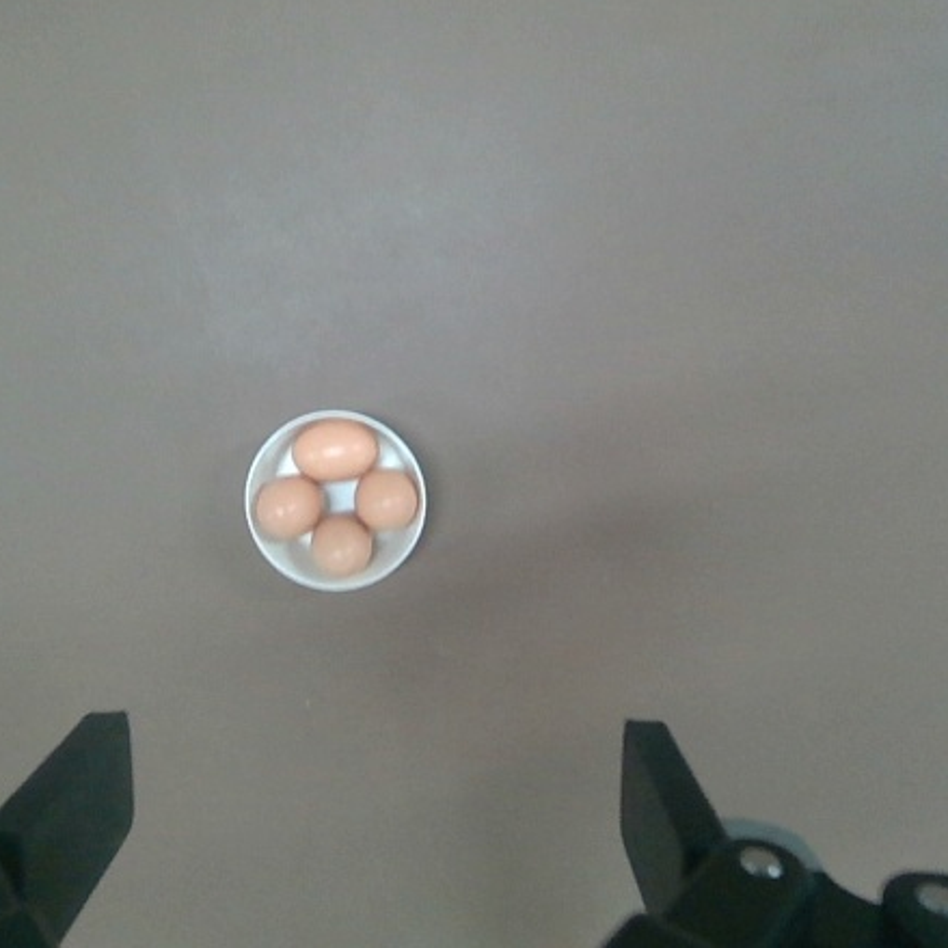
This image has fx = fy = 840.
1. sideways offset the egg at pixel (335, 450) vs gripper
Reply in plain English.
Probably 2.1 in to the left.
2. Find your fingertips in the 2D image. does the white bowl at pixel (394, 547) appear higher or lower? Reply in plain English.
The white bowl at pixel (394, 547) is higher in the 2D image.
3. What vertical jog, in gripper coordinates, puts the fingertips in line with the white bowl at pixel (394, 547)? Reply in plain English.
You'd move 2.5 in down.
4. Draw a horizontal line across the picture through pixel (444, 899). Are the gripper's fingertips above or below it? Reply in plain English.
In the picture, the gripper's fingertips are above pixel (444, 899).
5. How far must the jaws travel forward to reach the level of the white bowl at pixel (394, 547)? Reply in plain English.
Roughly 15.6 in ahead of the tips.
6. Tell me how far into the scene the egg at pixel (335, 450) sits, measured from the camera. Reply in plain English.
Roughly 21.7 in from the viewpoint.
